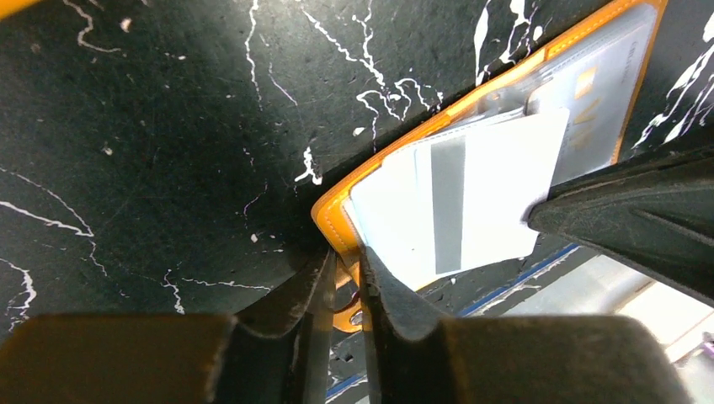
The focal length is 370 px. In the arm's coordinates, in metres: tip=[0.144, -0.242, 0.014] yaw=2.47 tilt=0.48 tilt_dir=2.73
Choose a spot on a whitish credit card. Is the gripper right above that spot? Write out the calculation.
Whitish credit card: pixel (492, 189)
Where the gripper would land: (344, 248)
Offset right in the image ~ 0.059 m
Offset up in the image ~ 0.021 m
Image right, in the arm's axes = (cos(yaw), sin(yaw)) = (cos(2.47), sin(2.47)) = (-0.783, 0.622)
Image up, in the arm's axes = (-sin(yaw), cos(yaw)) = (-0.622, -0.783)
Move = offset right * image right + offset up * image up = 0.059 * (-0.783, 0.622) + 0.021 * (-0.622, -0.783) = (-0.059, 0.020) m
Goal = tip + move = (0.144, -0.242) + (-0.059, 0.020) = (0.085, -0.222) m
Distance to move = sqrt((-0.059)**2 + 0.020**2) = 0.062 m
Lined up (within 0.02 m)? 0.062 >= 0.02, so no
